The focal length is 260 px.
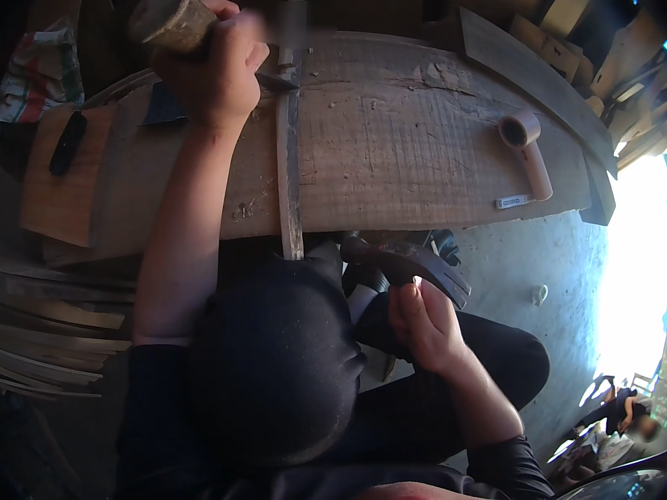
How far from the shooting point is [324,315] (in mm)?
180

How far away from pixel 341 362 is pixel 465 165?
0.333 metres

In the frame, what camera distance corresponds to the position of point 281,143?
0.294 m

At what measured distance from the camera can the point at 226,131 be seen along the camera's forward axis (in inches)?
6.51

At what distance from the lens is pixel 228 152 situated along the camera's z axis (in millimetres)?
186

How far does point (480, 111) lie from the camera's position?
33.8cm

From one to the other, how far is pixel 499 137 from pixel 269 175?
0.380 meters

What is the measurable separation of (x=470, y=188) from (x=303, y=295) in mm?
307

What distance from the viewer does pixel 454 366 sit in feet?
0.773

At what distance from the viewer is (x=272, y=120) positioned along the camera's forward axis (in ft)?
0.991

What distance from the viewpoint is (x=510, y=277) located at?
0.723 metres

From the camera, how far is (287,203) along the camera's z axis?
301mm

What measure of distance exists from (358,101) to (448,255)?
0.508 metres

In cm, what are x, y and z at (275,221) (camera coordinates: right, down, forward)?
(-7.2, -3.6, 31.5)

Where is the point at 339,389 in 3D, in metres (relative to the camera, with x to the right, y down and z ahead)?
(0.004, 0.092, 0.152)

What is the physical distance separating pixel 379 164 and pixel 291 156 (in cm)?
11.5

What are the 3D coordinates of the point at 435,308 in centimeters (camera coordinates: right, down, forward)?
(10.2, 5.9, 23.8)
